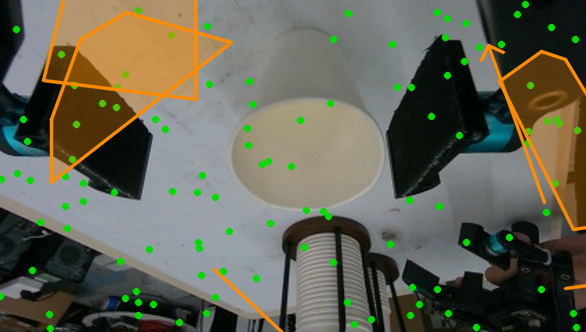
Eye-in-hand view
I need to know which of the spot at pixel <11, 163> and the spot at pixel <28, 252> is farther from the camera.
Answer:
spot at pixel <28, 252>
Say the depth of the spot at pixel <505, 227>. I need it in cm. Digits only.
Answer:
34.5
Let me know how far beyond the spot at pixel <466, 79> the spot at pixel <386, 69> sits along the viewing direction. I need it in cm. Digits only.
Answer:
13.3
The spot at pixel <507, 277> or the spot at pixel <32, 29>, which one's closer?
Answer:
spot at pixel <32, 29>
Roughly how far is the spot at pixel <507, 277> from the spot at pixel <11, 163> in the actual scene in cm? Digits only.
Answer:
46.3
